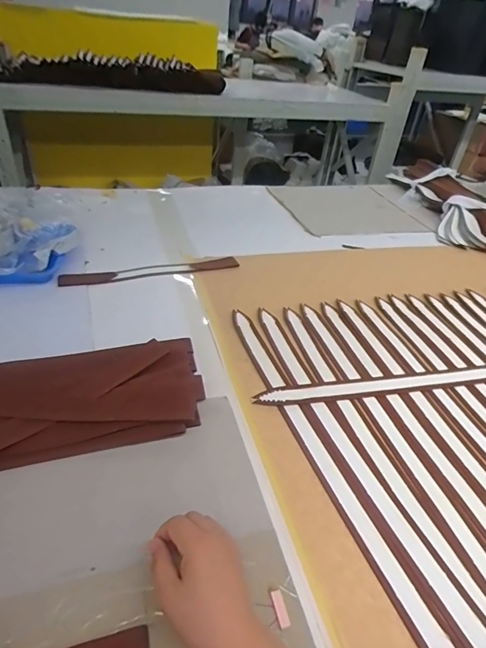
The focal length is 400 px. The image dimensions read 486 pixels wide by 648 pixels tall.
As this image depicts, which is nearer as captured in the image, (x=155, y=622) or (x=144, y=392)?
(x=155, y=622)

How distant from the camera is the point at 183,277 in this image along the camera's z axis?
0.813 meters

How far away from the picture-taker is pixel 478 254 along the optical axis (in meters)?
0.998

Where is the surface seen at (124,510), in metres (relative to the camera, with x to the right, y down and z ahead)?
(-0.130, 0.205, 0.440)

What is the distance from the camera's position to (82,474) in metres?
0.464

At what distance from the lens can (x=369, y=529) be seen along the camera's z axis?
428 mm

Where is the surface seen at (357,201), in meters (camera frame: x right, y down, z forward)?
(0.365, -0.391, 1.282)

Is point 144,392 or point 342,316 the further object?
point 342,316

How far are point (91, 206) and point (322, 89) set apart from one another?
189.6 cm

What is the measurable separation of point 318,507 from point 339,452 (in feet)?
0.274

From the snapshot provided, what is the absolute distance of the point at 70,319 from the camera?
788 millimetres

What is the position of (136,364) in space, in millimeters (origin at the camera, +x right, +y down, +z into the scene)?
(-153, 58, 577)

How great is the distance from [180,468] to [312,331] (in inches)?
13.39

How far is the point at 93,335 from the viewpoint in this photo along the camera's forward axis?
80.1 centimetres

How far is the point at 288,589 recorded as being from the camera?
0.383 metres

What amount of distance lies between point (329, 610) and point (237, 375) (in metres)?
0.310

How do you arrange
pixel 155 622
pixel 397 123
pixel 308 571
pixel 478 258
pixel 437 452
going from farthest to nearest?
pixel 397 123
pixel 478 258
pixel 437 452
pixel 308 571
pixel 155 622

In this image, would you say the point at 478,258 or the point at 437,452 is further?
the point at 478,258

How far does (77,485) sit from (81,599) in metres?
0.118

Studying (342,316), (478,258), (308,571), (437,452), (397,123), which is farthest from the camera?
(397,123)

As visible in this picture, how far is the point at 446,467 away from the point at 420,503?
0.073 meters

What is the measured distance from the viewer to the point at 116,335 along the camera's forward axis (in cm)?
81.6

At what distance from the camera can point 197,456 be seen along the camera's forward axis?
478 mm
